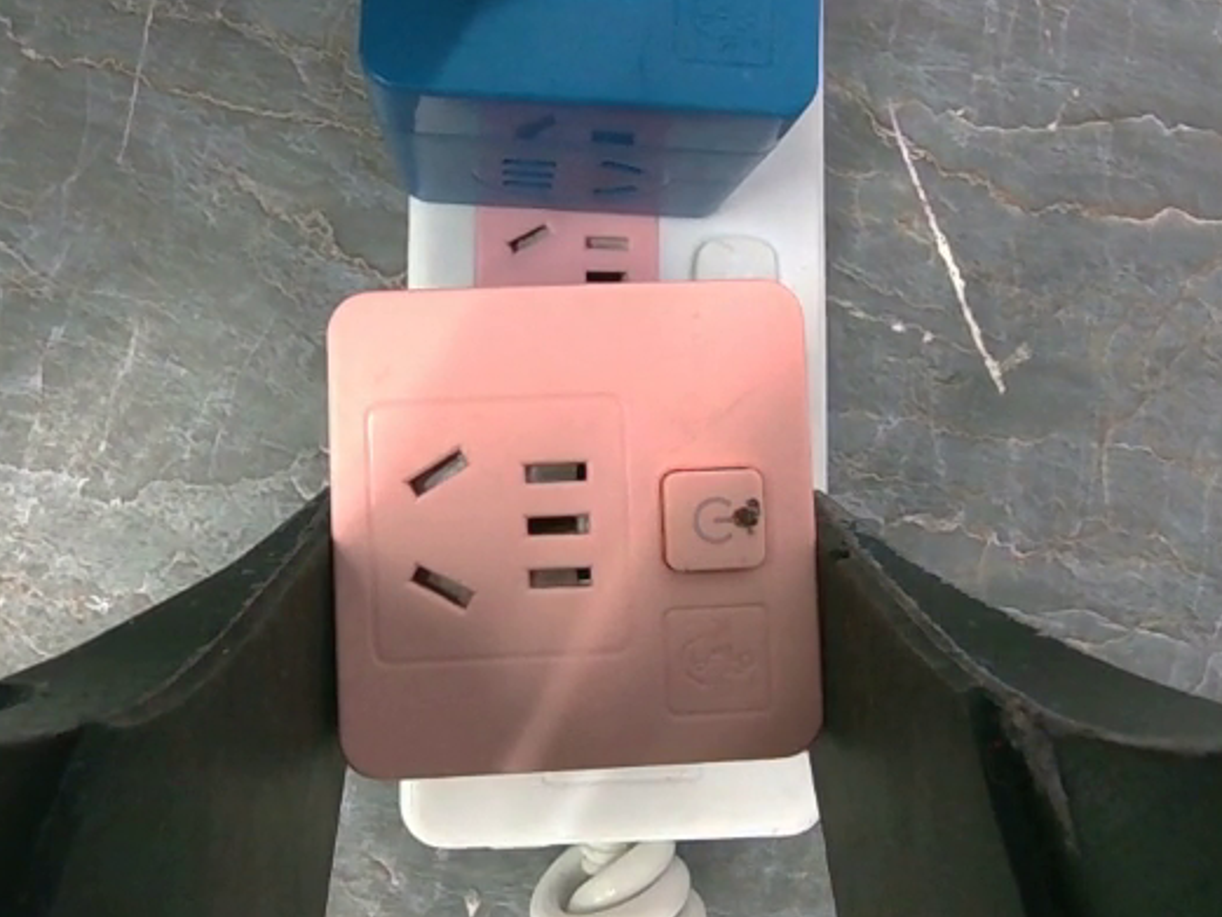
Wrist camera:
Q1. Hey, how wide's the socket at x=566, y=425? (in metres) Number only.
A1. 0.057

Q2. Next: the white power strip at x=761, y=240 or the blue cube plug at x=594, y=85, which is closer to the camera?
A2. blue cube plug

Q3. Give the depth of the socket at x=566, y=425 relative to the camera. (in metres) Number only.
A3. 0.121

